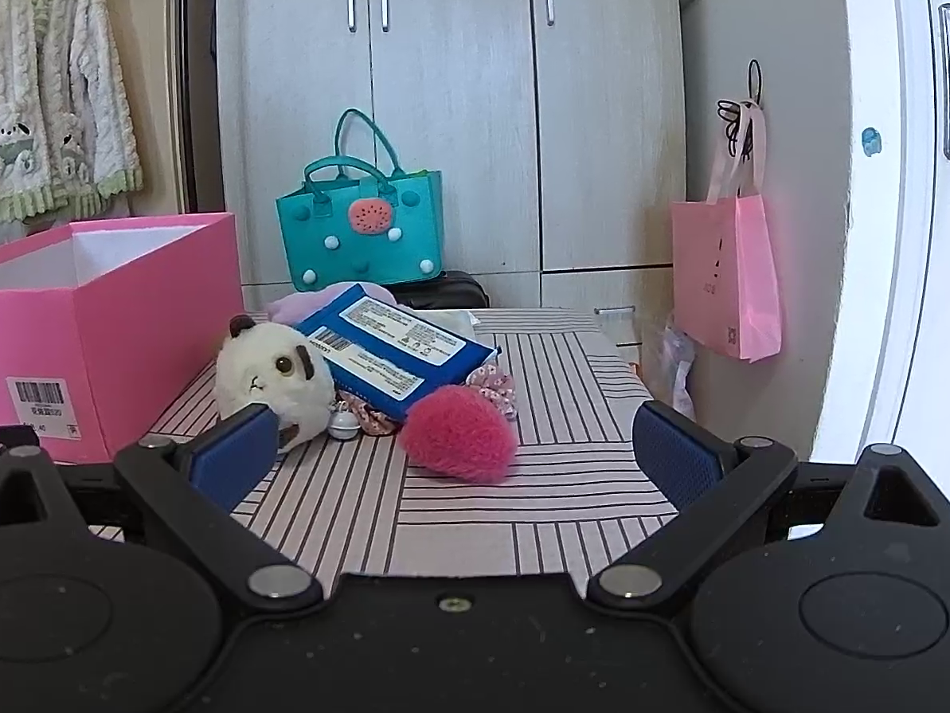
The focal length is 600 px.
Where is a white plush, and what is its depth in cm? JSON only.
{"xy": [267, 362], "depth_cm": 30.2}
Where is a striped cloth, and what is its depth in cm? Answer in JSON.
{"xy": [338, 506], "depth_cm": 27.5}
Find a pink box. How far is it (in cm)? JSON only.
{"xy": [76, 330], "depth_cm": 27.3}
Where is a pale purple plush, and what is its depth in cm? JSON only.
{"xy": [302, 308], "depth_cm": 44.1}
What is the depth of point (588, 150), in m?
1.250
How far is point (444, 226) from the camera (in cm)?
128.0
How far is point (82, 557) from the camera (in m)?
0.053
